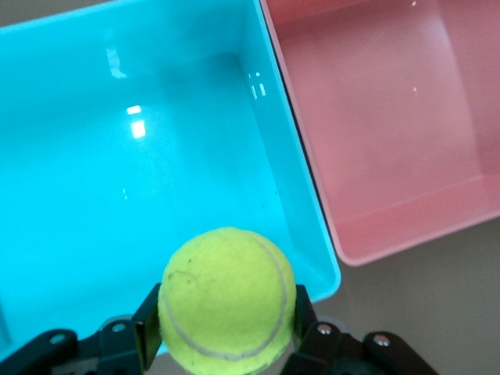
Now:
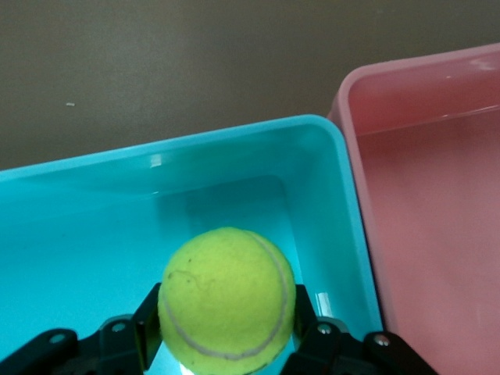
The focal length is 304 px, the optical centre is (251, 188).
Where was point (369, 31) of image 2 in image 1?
out of view
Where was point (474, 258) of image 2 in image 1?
[377, 95]
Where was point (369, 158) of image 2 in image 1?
[297, 31]
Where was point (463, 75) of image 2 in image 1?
out of view
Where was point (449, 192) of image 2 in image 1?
[357, 51]
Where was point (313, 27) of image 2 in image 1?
out of view
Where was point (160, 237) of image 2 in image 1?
[156, 97]
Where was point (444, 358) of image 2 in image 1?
[359, 164]
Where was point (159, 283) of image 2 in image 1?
on the gripper
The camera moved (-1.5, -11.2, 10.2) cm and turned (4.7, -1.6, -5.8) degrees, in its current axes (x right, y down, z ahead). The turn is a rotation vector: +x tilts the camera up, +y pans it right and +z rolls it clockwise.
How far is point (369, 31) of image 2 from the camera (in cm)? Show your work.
In image 1: out of view, so can't triangulate
Depth by eye: about 23.5 cm
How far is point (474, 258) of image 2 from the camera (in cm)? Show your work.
In image 1: (377, 95)
Lens distortion: small
Without the rotation = (377, 95) rotated by (-4.7, 1.6, 5.8) degrees = (392, 134)
Parallax in y = 134 - 258 = -124 px
Pixels from centre = 134 - 188 = -54 px
Depth = (focal length * move down - pixels from centre * move ahead) / parallax = (304 * (-11.2) - (-54) * 10.2) / (-124) = (-3404.8 - (-550.8)) / (-124) = -2854 / (-124) = 23.0 cm
